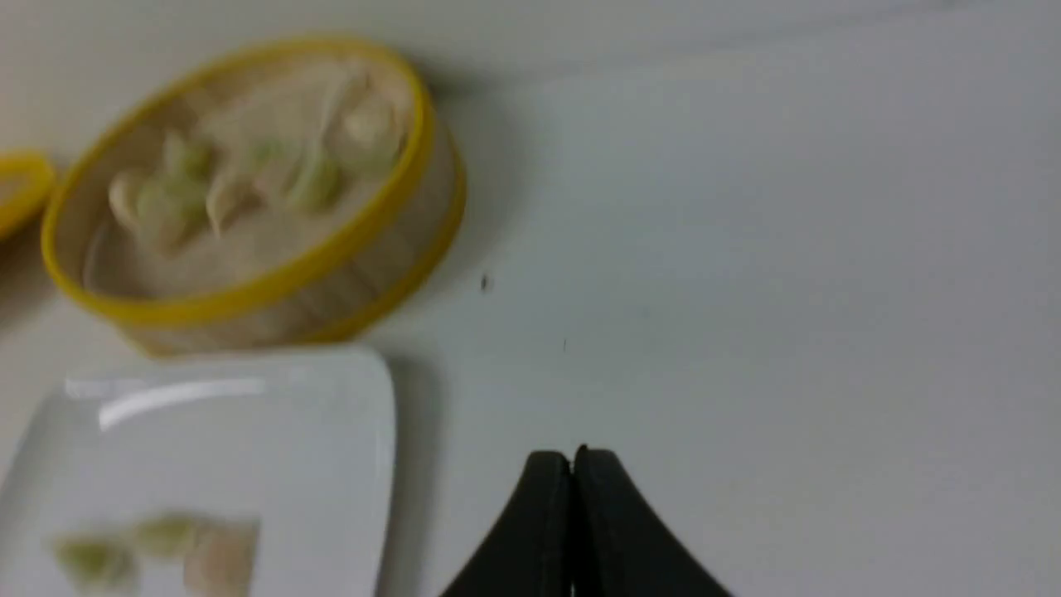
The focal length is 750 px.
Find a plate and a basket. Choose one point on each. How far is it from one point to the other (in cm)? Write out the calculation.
Plate: pixel (237, 438), depth ≈ 40.2 cm
Basket: pixel (315, 301), depth ≈ 40.7 cm
Gap across the image ≈ 8.3 cm
Depth gap = 40.7 - 40.2 = 0.5 cm
Total distance = sqrt(gap across the image^2 + depth gap^2) = sqrt(8.3^2 + 0.5^2) = 8.3 cm
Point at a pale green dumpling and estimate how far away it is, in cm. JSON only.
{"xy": [97, 562], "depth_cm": 38.4}
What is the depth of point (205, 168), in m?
0.481
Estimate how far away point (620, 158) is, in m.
0.451
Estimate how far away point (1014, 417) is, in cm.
32.8
